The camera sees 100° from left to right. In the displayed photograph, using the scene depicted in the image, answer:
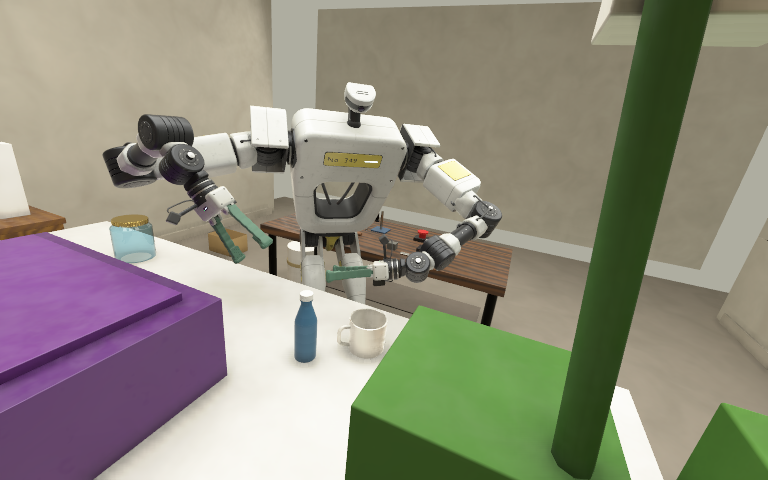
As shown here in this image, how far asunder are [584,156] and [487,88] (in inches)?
63.89

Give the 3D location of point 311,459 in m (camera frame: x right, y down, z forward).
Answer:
(-0.142, 0.431, 0.641)

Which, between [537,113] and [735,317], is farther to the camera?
[537,113]

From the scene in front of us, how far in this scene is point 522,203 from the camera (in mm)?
4874

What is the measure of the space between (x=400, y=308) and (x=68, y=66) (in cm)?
304.5

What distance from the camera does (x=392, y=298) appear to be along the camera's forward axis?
273.4 cm

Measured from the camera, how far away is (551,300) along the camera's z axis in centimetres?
301.6

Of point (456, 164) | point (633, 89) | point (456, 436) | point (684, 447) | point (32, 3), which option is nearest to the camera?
point (633, 89)

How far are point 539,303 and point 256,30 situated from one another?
4.262 m

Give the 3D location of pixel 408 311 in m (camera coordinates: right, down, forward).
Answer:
(0.193, 0.562, 2.568)

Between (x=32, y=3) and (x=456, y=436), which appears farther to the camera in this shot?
(x=32, y=3)

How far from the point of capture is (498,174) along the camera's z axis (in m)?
4.896

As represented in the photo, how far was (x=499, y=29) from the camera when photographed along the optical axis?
173.01 inches

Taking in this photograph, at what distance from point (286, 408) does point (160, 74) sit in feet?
11.253

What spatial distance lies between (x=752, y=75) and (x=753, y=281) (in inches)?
99.98

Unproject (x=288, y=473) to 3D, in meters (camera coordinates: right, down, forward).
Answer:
(-0.179, 0.437, 0.611)

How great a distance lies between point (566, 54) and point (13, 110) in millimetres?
5429

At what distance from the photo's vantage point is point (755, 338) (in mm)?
2529

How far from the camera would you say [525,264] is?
3.807 meters

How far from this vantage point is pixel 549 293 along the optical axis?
314.9cm

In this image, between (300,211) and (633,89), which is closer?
(633,89)

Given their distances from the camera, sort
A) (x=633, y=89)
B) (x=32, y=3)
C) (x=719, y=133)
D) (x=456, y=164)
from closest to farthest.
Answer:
(x=633, y=89), (x=456, y=164), (x=32, y=3), (x=719, y=133)

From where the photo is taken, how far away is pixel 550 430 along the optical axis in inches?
10.08
